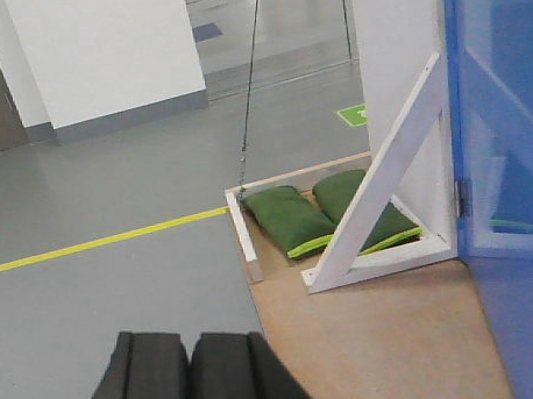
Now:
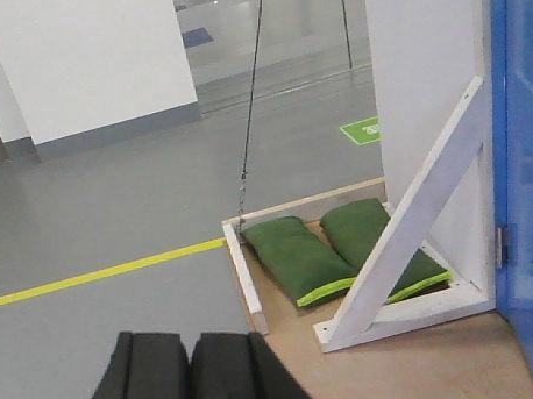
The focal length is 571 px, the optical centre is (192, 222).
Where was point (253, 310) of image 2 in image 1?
[249, 259]
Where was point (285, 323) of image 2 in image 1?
[277, 272]
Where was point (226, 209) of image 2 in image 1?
[230, 182]
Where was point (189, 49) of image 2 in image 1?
[199, 42]
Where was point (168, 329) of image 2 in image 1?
[175, 281]
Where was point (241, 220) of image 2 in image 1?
[242, 189]
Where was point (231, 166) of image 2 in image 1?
[235, 147]
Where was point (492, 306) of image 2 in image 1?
[455, 254]
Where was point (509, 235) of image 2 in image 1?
[464, 188]
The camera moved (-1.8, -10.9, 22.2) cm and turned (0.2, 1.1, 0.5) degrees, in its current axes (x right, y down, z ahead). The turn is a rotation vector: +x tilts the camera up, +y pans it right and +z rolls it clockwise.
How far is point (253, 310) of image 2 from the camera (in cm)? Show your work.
In image 1: (249, 259)
Lens distortion: small
Corrected for the turn = (249, 259) rotated by (-0.2, -1.1, -0.5) degrees = (238, 260)
Shift in y = 260 - 310 = -50 px
Pixels from centre = 260 - 222 = 38 px
Depth = (focal length · move down - pixels from centre · move ahead) / shift = (571 · (-10.9) - 38 · 22.2) / (-50) = (-6223.9 - 843.6) / (-50) = -7067.5 / (-50) = 141.3 cm
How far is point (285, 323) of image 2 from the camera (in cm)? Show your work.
In image 1: (277, 272)
Lens distortion: small
Corrected for the turn = (277, 272) rotated by (-0.2, -1.1, -0.5) degrees = (266, 273)
Shift in y = 273 - 323 = -50 px
Pixels from centre = 273 - 222 = 51 px
Depth = (focal length · move down - pixels from centre · move ahead) / shift = (571 · (-10.9) - 51 · 22.2) / (-50) = (-6223.9 - 1132.2) / (-50) = -7356.1 / (-50) = 147.1 cm
